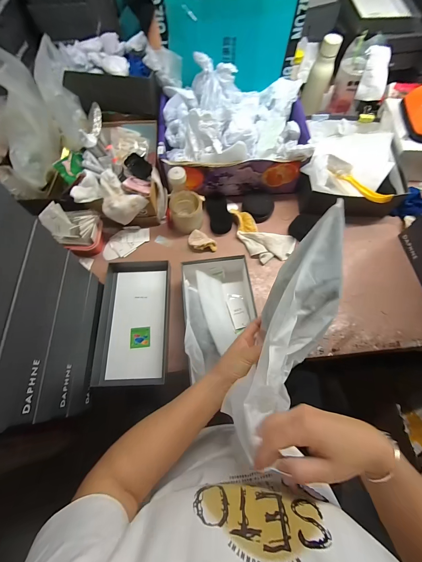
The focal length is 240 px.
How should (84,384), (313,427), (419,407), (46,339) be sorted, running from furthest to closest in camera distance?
(419,407) > (84,384) > (46,339) > (313,427)

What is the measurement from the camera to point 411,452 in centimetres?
73.0

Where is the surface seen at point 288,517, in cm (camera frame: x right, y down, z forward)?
(7.7, 23.6, 23.7)

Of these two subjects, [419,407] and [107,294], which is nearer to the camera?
[107,294]

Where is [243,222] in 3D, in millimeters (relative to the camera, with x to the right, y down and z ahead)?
(93, -168, 685)

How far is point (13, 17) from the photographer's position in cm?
65.6

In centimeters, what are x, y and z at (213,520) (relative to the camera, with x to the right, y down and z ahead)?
(0.3, 23.3, 23.2)

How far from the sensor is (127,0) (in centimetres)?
180.6

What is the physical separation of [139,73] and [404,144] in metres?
0.762

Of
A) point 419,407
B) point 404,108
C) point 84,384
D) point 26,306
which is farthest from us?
point 419,407

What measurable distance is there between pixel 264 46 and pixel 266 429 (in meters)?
0.851

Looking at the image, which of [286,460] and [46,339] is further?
[46,339]

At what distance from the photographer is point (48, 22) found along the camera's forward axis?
70.2cm

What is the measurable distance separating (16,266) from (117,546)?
34.8 cm

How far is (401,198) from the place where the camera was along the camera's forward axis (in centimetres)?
65.9

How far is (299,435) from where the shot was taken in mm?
257

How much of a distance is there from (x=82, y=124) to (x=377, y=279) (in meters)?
0.933

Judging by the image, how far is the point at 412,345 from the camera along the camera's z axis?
572 millimetres

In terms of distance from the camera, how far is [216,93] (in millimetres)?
606

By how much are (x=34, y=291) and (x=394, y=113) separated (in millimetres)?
1025

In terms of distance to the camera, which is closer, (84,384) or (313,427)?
(313,427)

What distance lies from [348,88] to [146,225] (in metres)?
0.726

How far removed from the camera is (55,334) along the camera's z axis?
0.422 metres
